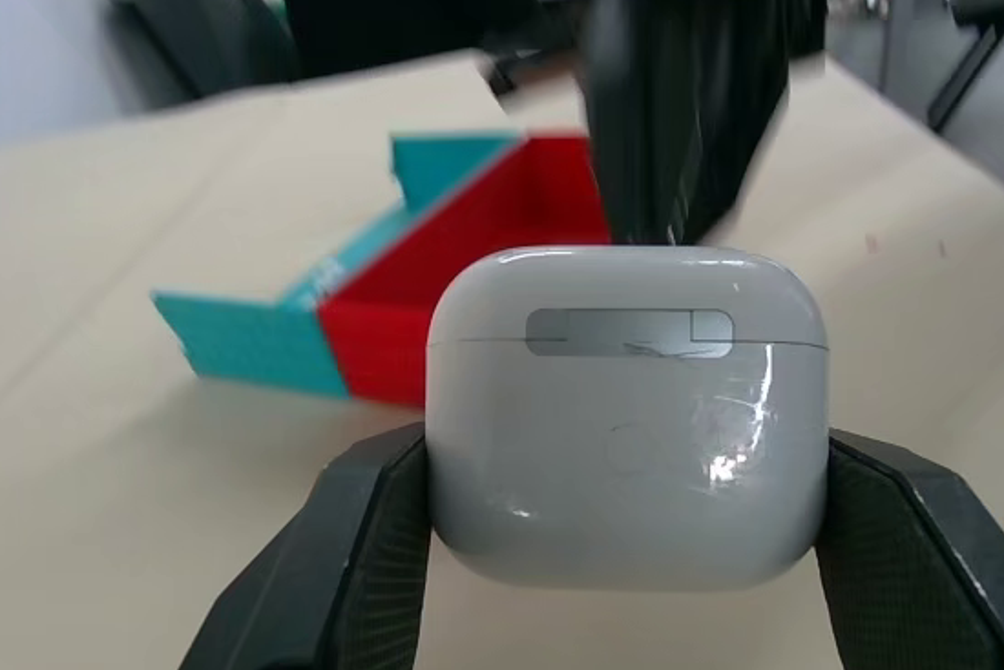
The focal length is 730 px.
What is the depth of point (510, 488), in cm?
8.8
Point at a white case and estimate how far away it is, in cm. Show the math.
Location: (627, 418)
Opposite edges: (426, 415), (827, 422)
Size in the image = sqrt((827 - 426)^2 + (422 - 415)^2) = 401 px
Physical size: about 5.1 cm
Distance from the camera = focal length * physical size / size in the image = 730 * 5.1 / 401 = 9.3 cm
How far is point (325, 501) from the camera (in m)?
0.08
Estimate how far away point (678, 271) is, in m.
0.09
